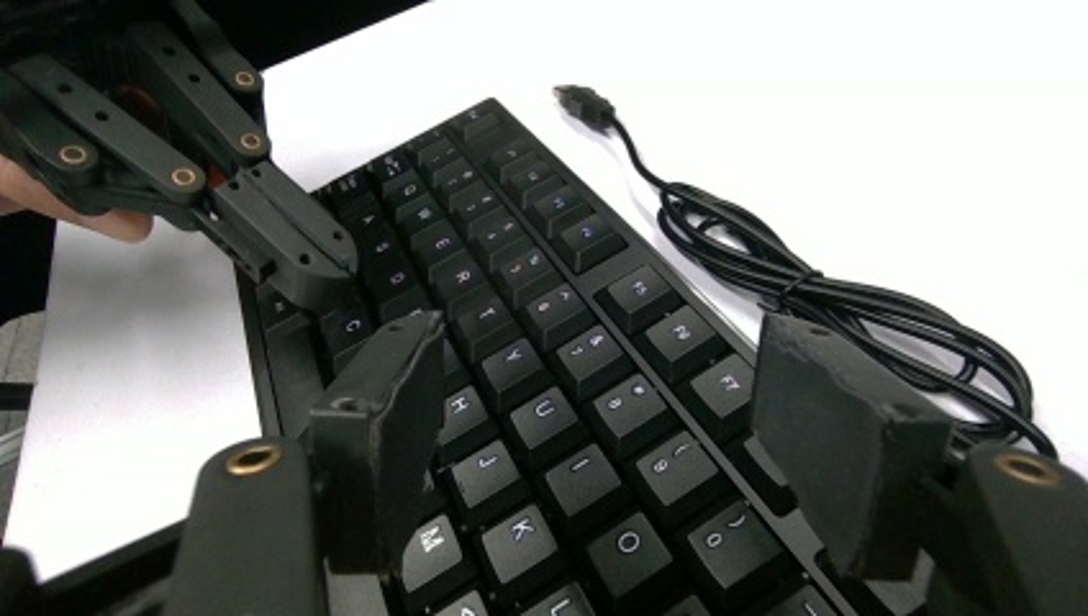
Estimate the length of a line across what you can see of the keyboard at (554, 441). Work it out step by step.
Actual size ≈ 9.2 cm
Edge pixels: (416, 534), (727, 326)
Apparent size = sqrt((727 - 416)^2 + (534 - 326)^2) = 374 px
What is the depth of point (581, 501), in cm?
12.4
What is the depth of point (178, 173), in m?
0.15
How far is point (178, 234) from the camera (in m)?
0.27
